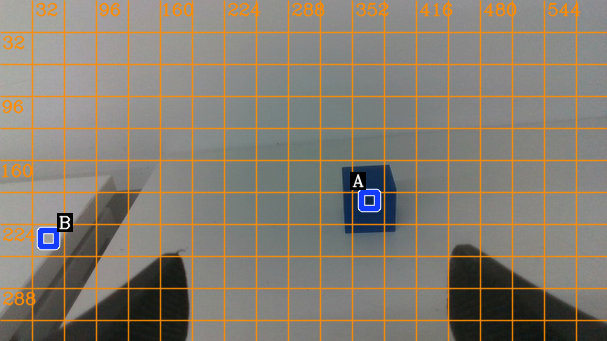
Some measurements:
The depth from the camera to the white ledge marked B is 47 centimetres.
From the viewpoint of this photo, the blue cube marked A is 41 centimetres away.
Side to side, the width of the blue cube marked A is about 5 centimetres.
